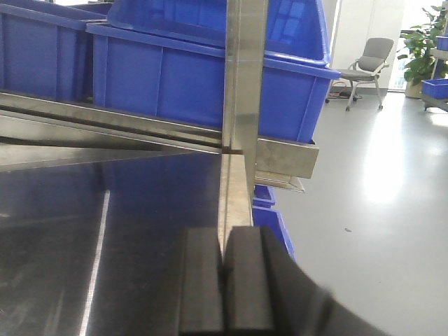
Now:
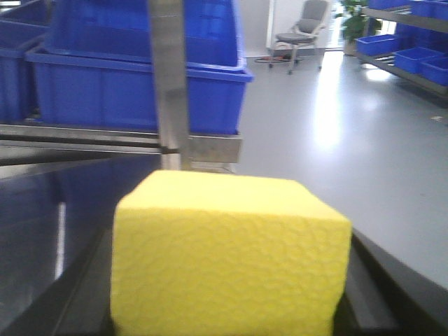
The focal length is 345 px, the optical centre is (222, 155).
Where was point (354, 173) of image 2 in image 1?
[420, 221]
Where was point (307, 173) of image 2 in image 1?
[364, 214]
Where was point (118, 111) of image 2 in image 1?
[178, 101]
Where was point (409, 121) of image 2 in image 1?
out of view
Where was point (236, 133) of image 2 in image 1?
[311, 142]
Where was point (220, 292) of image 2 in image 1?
out of view
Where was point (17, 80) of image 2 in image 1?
[76, 56]
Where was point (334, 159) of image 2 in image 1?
[396, 202]
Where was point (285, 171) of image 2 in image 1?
[339, 209]
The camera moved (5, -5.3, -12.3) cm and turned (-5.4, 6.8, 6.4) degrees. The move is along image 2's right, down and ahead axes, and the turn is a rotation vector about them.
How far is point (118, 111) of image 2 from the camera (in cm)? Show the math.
Match in image 1: (178, 101)
Lens distortion: small
Corrected for the turn = (178, 101) rotated by (5.4, -6.8, -6.4) degrees = (126, 73)
Shift in y = 73 - 111 = -38 px
Pixels from centre = 73 - 155 = -82 px
Depth = (focal length * move down - pixels from centre * move ahead) / shift = (345 * (-5.3) - (-82) * (-12.3)) / (-38) = (-1828.5 - 1008.6) / (-38) = -2837.1 / (-38) = 74.7 cm
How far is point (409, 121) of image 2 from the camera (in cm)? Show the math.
Match in image 1: out of view, so can't triangulate
Depth: about 298.9 cm
